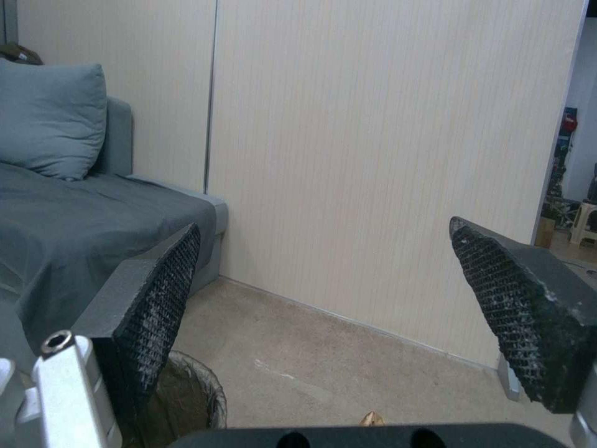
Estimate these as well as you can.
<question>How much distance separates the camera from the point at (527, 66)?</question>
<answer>903 mm.</answer>
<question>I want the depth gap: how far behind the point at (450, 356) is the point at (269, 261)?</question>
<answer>179 mm.</answer>
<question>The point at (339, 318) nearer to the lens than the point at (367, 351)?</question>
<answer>Nope.</answer>
